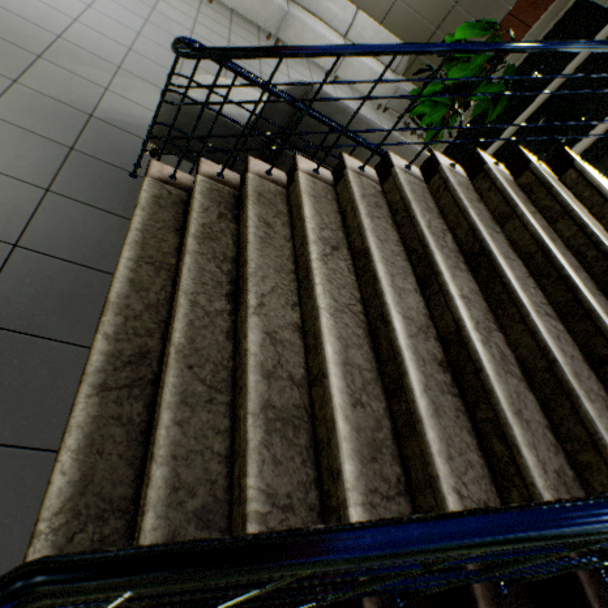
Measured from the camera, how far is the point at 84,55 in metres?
3.59

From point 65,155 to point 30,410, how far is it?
1.78 meters

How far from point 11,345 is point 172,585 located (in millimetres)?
1611

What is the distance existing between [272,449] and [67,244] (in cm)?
164

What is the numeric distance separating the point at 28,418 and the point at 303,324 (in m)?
1.24

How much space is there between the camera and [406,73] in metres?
8.29

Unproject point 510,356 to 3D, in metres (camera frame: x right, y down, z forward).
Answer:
(0.99, 0.25, 2.01)

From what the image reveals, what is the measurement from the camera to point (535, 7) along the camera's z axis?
7030 mm

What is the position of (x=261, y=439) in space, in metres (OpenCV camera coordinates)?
(-0.16, 0.51, 1.63)

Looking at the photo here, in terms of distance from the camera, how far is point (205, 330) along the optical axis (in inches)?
79.8

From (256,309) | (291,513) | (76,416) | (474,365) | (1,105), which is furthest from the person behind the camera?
(1,105)

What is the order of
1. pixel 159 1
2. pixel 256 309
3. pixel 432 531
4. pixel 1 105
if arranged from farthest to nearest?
1. pixel 159 1
2. pixel 1 105
3. pixel 256 309
4. pixel 432 531

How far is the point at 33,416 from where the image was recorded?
5.73ft

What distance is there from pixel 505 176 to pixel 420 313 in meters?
1.52

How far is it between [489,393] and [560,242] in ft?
4.55

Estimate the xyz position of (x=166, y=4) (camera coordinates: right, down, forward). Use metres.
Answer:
(-1.84, -4.01, 5.41)

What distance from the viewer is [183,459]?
161 cm

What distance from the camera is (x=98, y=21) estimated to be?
411 centimetres

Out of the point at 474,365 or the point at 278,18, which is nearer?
the point at 474,365

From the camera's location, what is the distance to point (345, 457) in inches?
61.7

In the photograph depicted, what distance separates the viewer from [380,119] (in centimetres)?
767

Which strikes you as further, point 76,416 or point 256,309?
point 256,309

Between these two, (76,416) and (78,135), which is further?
(78,135)
